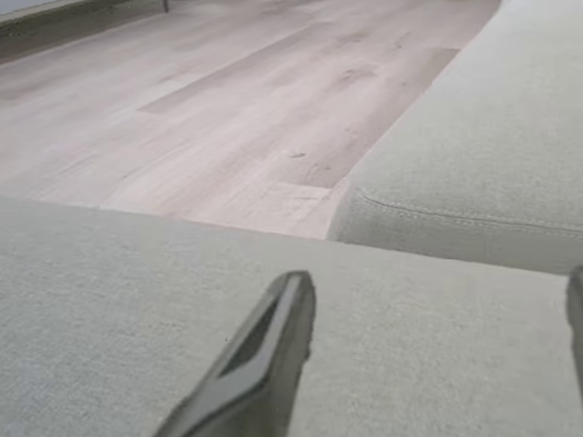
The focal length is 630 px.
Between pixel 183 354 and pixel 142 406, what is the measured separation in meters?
0.04

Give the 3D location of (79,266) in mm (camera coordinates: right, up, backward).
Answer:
(-128, -30, -427)

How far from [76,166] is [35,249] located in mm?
1173

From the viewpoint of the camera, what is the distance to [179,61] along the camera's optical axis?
7.737 feet

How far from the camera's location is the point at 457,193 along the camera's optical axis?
541mm

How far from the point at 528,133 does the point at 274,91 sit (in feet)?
4.79

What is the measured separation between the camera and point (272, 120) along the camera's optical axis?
176.5 centimetres

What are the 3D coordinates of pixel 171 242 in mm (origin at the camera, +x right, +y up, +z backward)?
(-78, -16, -453)

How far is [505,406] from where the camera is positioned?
0.867ft

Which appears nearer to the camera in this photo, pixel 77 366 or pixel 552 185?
pixel 77 366

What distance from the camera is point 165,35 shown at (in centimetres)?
273.9

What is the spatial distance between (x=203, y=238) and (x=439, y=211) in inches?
8.02

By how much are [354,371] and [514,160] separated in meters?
0.34

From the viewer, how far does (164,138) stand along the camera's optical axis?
1.70 m

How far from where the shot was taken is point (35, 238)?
474mm

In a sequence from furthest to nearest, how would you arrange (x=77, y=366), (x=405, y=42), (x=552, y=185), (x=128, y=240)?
1. (x=405, y=42)
2. (x=552, y=185)
3. (x=128, y=240)
4. (x=77, y=366)

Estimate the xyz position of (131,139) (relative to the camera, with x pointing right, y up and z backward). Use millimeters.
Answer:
(-389, 195, -1702)

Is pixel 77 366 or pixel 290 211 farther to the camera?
pixel 290 211

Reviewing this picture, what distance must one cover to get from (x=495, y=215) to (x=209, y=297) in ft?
0.86

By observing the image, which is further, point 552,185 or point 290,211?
point 290,211

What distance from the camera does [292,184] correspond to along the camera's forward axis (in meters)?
1.40

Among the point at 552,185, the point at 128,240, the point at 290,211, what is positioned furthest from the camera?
the point at 290,211

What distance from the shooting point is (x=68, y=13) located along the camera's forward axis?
123.12 inches
